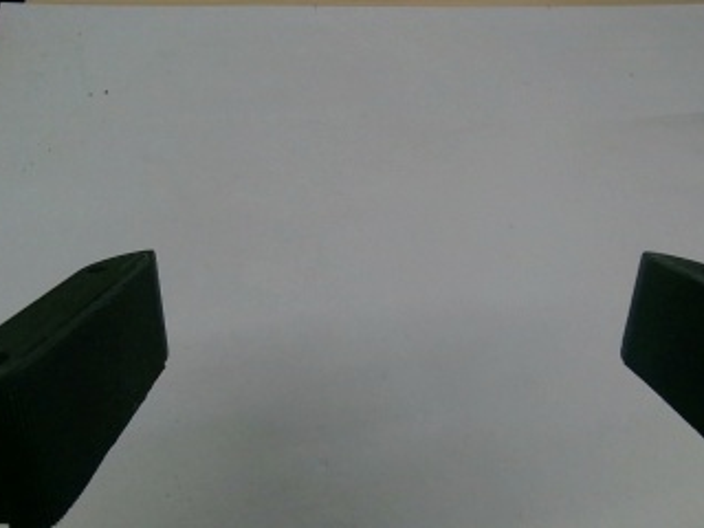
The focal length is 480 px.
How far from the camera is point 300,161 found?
24.1 centimetres

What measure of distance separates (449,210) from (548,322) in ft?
0.231

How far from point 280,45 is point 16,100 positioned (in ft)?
0.502

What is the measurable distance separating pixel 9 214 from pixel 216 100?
117 mm

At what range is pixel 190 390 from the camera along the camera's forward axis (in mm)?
162

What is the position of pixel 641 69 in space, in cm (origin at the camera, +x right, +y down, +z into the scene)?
(21.6, -14.5, 34.8)

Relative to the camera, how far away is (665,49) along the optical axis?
372 mm

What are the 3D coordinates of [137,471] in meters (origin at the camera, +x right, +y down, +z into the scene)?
(-0.065, 0.063, 0.145)

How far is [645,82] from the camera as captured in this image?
1.102ft

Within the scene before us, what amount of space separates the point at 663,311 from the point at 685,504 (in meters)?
0.116

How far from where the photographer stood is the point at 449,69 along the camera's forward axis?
31.5cm

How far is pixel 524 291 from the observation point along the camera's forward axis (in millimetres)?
206

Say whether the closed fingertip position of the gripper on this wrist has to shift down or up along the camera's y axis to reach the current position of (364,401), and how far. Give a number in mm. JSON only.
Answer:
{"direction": "down", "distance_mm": 42}

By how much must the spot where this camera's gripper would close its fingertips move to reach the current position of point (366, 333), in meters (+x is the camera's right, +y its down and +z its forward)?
(-0.007, 0.020, 0.072)

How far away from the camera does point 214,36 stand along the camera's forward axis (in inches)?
12.07

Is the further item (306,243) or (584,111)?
(584,111)

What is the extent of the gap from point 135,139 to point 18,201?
0.059 meters

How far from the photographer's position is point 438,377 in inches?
6.92

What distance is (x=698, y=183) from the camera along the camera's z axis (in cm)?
26.9

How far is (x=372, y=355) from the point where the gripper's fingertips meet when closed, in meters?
0.072

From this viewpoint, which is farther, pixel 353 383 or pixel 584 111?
pixel 584 111

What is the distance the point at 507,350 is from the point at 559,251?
0.066 metres

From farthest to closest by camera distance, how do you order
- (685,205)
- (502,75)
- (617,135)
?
(502,75), (617,135), (685,205)

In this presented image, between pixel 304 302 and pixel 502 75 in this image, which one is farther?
pixel 502 75

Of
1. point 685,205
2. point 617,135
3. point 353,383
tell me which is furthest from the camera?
point 617,135

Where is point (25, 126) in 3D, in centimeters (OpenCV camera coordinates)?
(-16.0, -6.7, 23.4)

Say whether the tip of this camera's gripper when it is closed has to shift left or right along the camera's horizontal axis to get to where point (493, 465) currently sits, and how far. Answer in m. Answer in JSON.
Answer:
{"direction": "right", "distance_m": 0.035}
